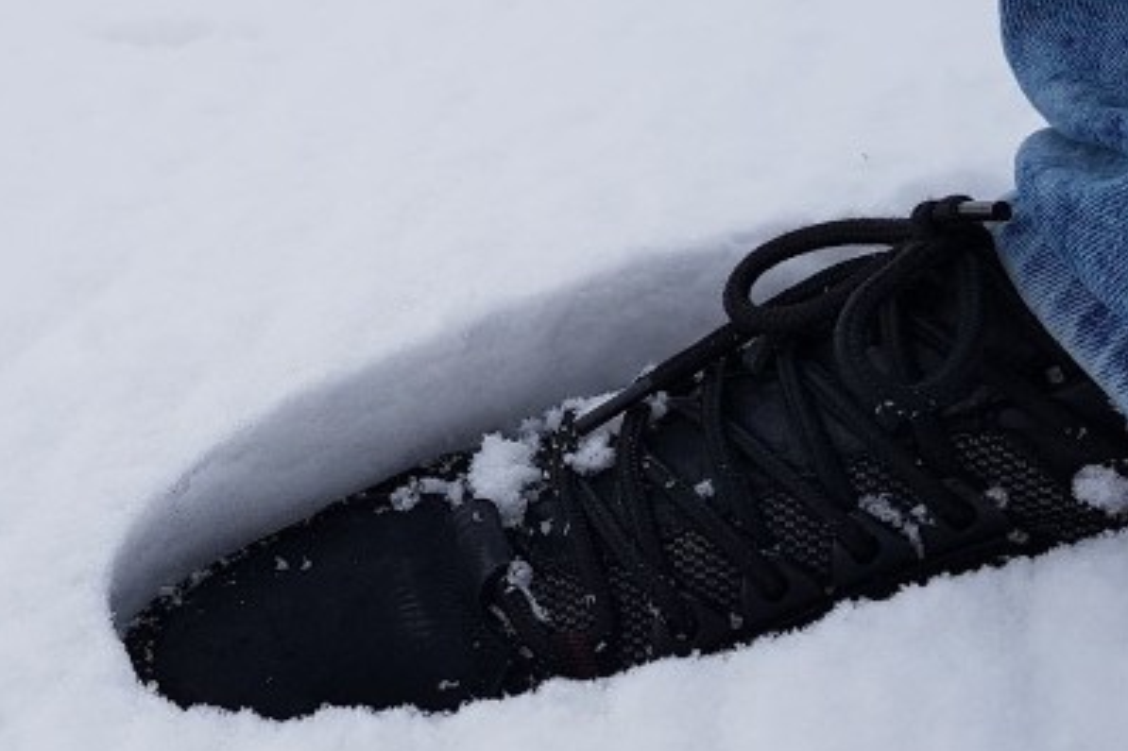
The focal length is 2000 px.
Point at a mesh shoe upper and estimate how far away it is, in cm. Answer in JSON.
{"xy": [698, 497], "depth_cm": 42.3}
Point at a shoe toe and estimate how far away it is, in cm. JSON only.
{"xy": [338, 616], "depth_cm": 44.2}
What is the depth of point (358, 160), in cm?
53.7
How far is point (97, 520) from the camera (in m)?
0.448
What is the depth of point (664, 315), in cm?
50.0
